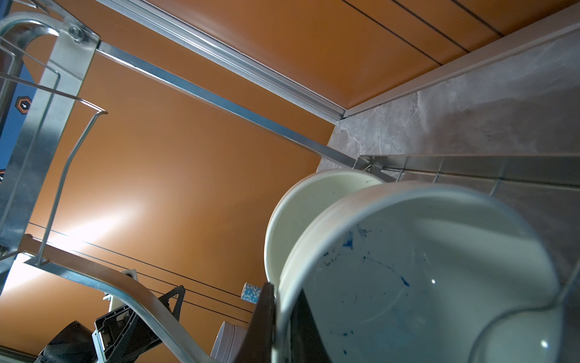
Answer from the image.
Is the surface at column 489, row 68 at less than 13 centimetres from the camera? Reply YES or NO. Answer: NO.
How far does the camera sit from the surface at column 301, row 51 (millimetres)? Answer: About 425 millimetres.
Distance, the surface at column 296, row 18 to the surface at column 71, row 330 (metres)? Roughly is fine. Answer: About 0.63 metres.
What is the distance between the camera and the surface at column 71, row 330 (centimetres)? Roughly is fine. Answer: About 35 centimetres.
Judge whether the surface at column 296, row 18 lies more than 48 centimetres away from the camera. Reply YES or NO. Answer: NO.
